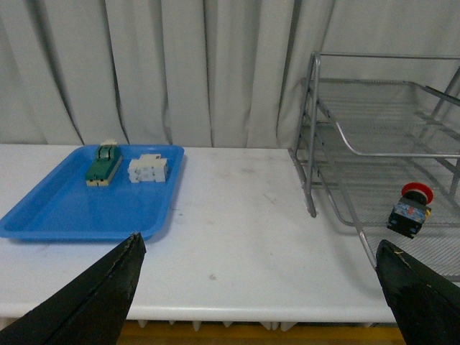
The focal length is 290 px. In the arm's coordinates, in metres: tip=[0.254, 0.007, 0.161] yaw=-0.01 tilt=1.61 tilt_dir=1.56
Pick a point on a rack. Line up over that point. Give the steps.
Rack: at (342, 133)
Where the gripper would land: below the picture
Offset right in the picture ≈ 0.156 m
Offset up in the picture ≈ 0.314 m
Picture right, in the arm's axes = (cos(yaw), sin(yaw)) = (cos(-0.01), sin(-0.01)) = (1.000, -0.010)
Picture up, in the arm's axes = (-sin(yaw), cos(yaw)) = (0.010, 1.000)
Move = offset right × picture right + offset up × picture up = 0.156 × (1.000, -0.010) + 0.314 × (0.010, 1.000) = (0.159, 0.312) m
Target = tip + move = (0.254, 0.007) + (0.159, 0.312) = (0.413, 0.319) m
Distance to move = √(0.159² + 0.312²) = 0.350 m
Lined up before the move (within 0.02 m)? 0.350 ≥ 0.02, so no
